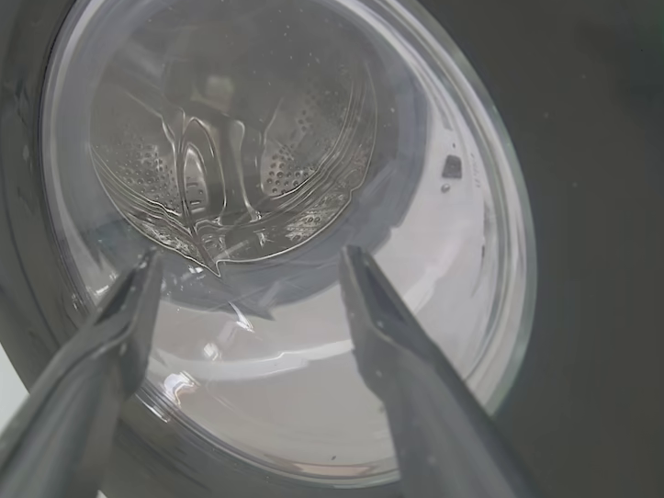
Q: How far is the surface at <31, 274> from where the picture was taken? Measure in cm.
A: 34.7 centimeters
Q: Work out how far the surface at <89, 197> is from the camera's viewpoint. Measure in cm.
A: 37.5 centimeters
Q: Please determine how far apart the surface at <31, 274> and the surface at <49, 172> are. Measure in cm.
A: 8.9 centimeters
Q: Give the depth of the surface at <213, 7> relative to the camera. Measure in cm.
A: 34.1 centimeters
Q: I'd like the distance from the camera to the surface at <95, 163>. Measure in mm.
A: 370 millimeters
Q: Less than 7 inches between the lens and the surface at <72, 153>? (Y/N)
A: N
